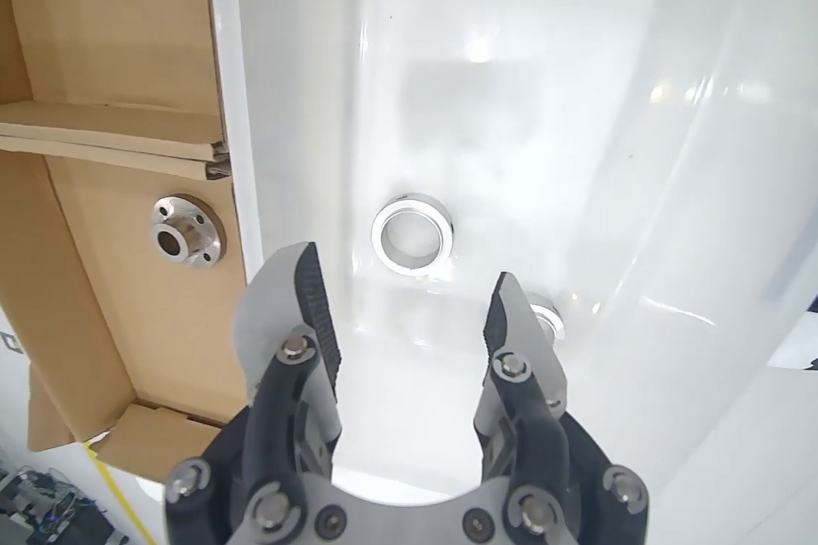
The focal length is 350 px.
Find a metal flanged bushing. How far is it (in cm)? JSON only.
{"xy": [187, 234], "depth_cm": 23.0}
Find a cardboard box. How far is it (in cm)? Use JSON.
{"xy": [84, 90], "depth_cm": 21.6}
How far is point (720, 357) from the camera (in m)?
0.22
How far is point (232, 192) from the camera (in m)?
0.23
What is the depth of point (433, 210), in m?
0.20
